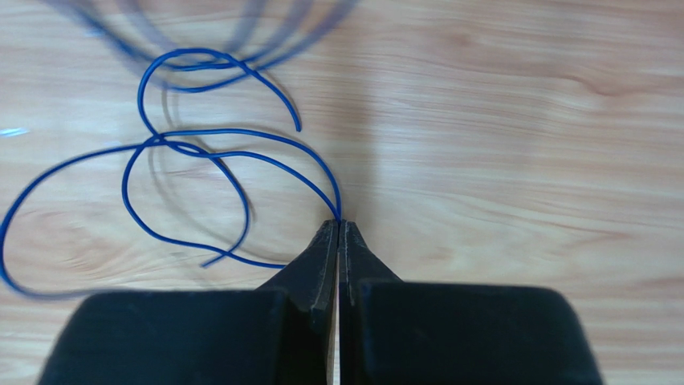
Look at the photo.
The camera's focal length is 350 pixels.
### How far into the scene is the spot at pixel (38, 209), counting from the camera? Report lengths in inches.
Depth: 5.8 in.

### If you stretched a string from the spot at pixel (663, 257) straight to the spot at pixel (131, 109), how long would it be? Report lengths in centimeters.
It's about 24.3 cm.

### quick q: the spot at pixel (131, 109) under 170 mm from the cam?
Yep

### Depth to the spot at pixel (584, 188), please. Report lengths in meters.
Estimated at 0.148 m.

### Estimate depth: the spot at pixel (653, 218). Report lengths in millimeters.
It's roughly 154 mm from the lens.

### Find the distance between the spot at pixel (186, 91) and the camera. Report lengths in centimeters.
That's 13.0 cm.

